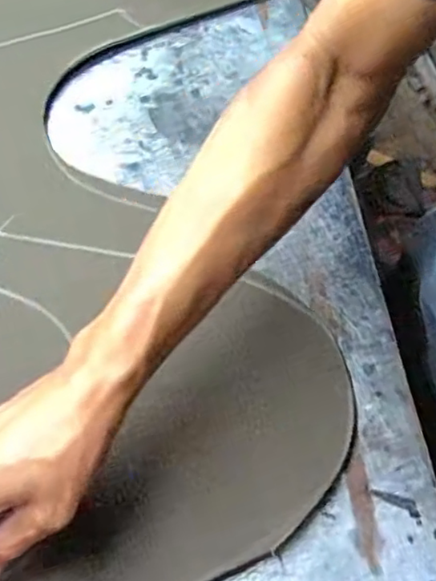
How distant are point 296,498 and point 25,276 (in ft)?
0.911

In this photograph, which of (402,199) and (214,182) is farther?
(402,199)

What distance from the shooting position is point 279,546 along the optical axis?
0.415 m

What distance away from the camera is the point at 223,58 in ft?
2.052

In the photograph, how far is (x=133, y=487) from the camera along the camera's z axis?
0.436 m

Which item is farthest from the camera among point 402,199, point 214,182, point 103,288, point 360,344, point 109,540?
point 402,199

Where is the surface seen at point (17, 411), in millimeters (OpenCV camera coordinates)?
(-113, 65, 363)

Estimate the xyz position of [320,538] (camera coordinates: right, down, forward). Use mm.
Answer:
(68, 157, 424)

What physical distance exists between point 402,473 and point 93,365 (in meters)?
0.229

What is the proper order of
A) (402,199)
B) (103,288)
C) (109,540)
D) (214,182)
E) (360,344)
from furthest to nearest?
(402,199)
(103,288)
(360,344)
(109,540)
(214,182)

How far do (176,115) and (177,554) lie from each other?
1.242ft

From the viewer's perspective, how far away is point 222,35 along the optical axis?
0.639m

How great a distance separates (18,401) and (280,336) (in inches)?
7.98

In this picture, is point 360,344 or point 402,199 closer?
point 360,344

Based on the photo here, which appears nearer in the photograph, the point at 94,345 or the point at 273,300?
the point at 94,345

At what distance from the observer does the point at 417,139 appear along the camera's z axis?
1.991ft

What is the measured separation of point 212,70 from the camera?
2.023 feet

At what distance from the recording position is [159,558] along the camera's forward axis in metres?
0.414

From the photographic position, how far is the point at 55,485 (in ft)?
1.151

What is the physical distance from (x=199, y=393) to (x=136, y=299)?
134 millimetres

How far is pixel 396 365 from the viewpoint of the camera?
47.6cm

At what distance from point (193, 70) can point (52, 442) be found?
0.418 m

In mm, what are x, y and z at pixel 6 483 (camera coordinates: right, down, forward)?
(-110, 97, 341)
